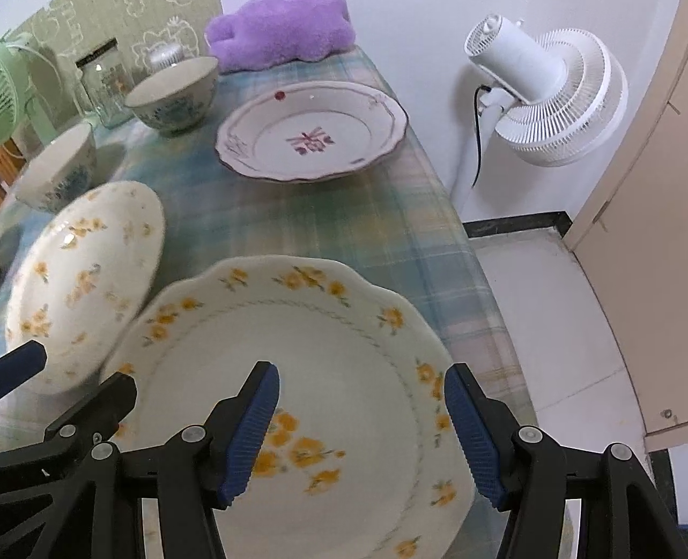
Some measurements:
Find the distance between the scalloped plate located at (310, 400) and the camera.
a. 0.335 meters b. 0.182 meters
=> b
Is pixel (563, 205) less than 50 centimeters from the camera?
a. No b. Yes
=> a
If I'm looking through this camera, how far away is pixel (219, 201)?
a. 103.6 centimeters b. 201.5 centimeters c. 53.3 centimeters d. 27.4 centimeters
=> d
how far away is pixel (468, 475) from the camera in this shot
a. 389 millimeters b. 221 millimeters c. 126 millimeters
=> c
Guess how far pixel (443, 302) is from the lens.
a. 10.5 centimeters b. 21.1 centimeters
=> b
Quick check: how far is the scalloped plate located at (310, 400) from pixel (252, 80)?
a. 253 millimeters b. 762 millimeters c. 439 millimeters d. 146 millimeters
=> c
